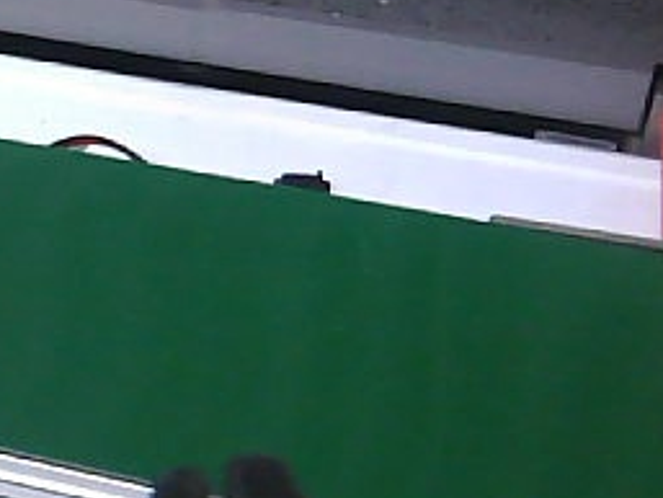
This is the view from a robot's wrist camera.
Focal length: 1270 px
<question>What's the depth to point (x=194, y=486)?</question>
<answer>Roughly 0.110 m.</answer>
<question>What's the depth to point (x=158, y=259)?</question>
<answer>Roughly 0.449 m.</answer>
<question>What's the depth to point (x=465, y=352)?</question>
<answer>Roughly 0.424 m.</answer>
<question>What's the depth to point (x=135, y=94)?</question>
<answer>Roughly 0.647 m.</answer>
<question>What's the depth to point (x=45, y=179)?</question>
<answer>Roughly 0.479 m.</answer>
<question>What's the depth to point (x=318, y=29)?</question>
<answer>Roughly 0.625 m.</answer>
